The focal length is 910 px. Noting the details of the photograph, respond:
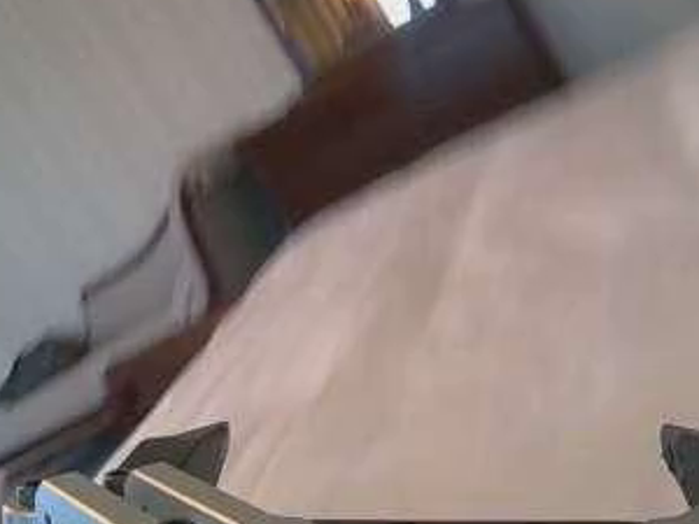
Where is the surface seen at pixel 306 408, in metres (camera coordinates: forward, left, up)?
(0.849, 0.039, -0.135)

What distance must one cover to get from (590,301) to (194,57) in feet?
10.150

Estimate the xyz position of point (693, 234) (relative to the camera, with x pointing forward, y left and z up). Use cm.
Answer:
(71.3, -27.4, 2.2)

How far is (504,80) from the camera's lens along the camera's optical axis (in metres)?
2.931

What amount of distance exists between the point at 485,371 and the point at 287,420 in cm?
23.3

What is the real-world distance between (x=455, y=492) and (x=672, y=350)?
162mm

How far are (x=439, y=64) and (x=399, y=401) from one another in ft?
7.822

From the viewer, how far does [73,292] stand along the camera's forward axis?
156.89 inches

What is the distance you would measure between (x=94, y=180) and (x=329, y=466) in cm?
333.2

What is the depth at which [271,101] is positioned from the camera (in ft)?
11.659

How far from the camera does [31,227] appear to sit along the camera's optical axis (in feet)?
12.934

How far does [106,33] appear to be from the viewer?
3.632 meters

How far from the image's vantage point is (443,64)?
297.2cm

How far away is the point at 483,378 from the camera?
683mm

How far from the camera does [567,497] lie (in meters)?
0.487

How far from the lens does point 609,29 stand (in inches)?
126.10

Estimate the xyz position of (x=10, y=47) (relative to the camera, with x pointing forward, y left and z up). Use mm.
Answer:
(3733, 1365, 869)
